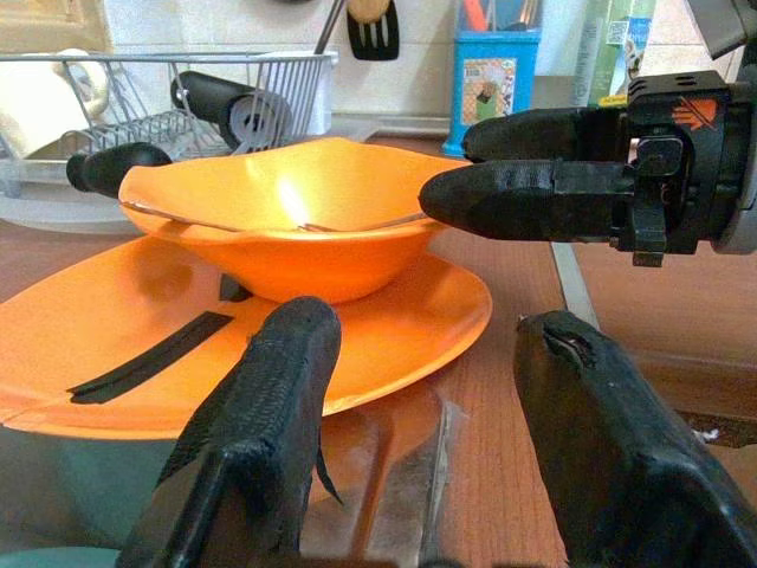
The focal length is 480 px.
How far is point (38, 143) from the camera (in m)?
0.429
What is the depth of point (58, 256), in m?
0.335
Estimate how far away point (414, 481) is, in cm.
16.1
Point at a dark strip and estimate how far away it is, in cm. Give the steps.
Position in the image: (148, 356)
Edges: (76, 403), (229, 315)
Size in pixels = √((229 - 76)² + (403 - 315)²) = 177 px
Real size ≈ 7.9 cm
Depth = focal length · real size / size in pixels = 480 · 7.9 / 177 = 21.4 cm
